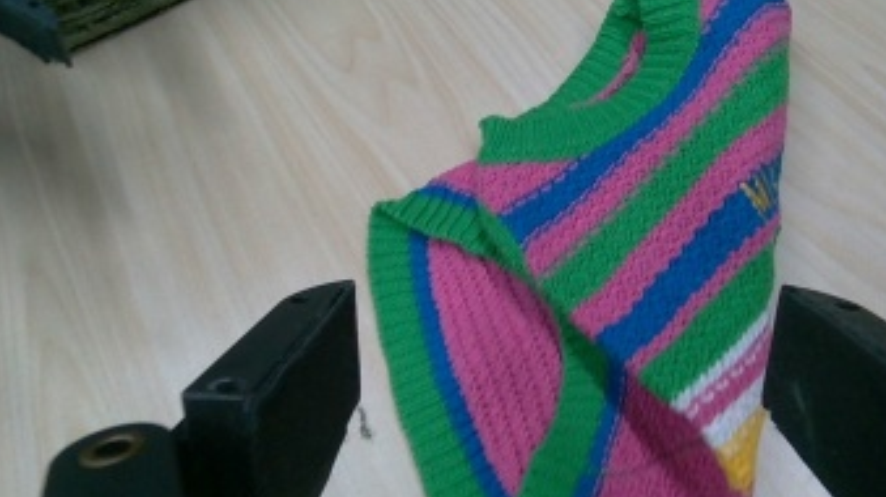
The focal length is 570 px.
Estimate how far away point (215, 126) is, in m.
0.274
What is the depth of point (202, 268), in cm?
24.1
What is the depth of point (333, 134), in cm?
26.2
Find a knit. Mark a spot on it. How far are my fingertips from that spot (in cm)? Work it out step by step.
Where the fingertips would meet: at (551, 305), depth ≈ 11.2 cm
Knit: at (571, 262), depth ≈ 19.9 cm
Forward = object depth − fingertip depth = 19.9 − 11.2 = 8.7 cm
Right of the fingertips ≈ 1.4 cm
Down from the fingertips ≈ -1.0 cm
Distance = √(forward² + right² + down²) = √(8.7² + 1.4² + (-1.0)²) = 8.9 cm
